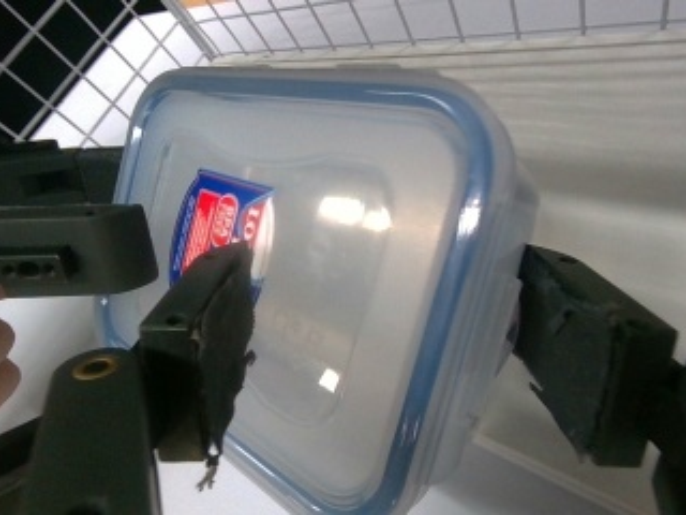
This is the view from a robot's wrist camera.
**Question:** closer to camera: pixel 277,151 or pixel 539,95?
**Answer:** Pixel 277,151

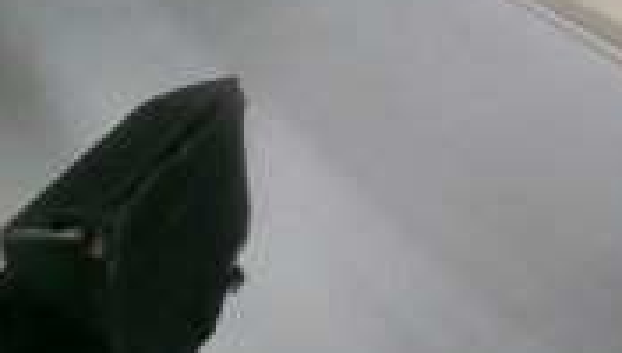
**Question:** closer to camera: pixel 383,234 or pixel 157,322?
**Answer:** Pixel 157,322

